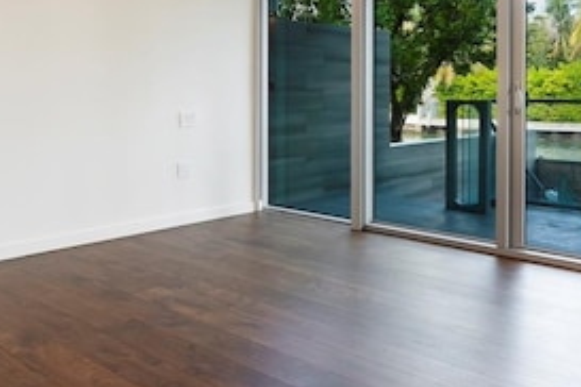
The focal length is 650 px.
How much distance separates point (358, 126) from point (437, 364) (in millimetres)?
2750

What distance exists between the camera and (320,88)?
19.2ft

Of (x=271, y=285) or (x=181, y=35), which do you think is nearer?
(x=271, y=285)

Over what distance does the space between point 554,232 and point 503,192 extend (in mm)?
420

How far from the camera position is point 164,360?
2982 mm

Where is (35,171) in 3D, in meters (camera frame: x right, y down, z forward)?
(-1.82, -0.18, 4.72)

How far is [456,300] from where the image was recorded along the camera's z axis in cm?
369

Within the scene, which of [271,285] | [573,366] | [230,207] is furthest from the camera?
[230,207]

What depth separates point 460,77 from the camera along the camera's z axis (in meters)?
4.78

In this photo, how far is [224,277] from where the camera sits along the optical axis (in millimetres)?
4178

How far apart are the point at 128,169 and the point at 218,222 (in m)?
0.95

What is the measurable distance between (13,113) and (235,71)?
81.0 inches

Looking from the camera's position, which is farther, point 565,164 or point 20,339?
point 565,164

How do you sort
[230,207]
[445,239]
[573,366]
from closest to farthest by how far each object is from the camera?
[573,366] → [445,239] → [230,207]

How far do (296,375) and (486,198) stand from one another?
257 centimetres

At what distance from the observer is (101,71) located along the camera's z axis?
4.95m

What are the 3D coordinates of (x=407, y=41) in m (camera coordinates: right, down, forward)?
(0.93, -1.22, 5.08)

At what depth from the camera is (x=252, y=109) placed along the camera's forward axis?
613cm

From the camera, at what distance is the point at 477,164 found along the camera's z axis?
4.91 meters

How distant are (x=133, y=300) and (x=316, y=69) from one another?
294 centimetres

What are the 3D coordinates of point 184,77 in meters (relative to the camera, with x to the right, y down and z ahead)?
(-0.91, -1.00, 5.52)

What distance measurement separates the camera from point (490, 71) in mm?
4552

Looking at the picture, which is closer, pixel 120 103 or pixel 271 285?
pixel 271 285
